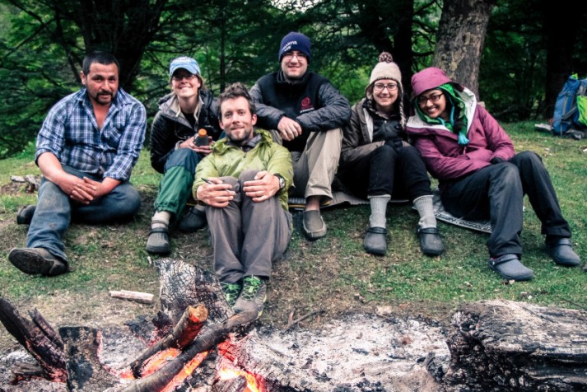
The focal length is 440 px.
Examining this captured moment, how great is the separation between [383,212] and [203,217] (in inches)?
72.4

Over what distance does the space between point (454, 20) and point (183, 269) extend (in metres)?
6.55

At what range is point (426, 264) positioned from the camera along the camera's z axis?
4.16 m

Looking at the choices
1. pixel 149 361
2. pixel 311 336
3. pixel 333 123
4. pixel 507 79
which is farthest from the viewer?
pixel 507 79

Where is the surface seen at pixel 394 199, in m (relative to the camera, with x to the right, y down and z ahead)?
(1.14, 0.05, 5.01)

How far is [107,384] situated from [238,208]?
1.90m

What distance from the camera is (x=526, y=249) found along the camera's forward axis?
441 centimetres

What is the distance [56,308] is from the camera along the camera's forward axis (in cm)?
321

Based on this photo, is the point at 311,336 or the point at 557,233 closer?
the point at 311,336

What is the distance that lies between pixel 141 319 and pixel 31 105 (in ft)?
28.7

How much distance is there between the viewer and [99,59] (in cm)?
448

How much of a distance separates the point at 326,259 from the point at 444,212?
1.54 metres

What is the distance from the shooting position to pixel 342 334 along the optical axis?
3.08 metres

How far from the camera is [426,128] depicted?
467cm

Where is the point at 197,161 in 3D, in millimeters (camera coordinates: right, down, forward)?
(-985, -355, 4563)

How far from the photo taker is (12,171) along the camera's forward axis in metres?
8.28

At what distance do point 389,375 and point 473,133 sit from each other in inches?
121

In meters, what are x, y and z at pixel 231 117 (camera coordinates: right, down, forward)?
(-0.55, -0.70, 3.98)

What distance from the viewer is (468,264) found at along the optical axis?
4157mm

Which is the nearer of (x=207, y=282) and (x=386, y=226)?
(x=207, y=282)

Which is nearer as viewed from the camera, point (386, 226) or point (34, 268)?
point (34, 268)

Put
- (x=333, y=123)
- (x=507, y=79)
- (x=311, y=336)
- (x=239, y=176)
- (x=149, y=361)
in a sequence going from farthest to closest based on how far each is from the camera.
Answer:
(x=507, y=79) → (x=333, y=123) → (x=239, y=176) → (x=311, y=336) → (x=149, y=361)

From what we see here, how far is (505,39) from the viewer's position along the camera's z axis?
60.0 ft
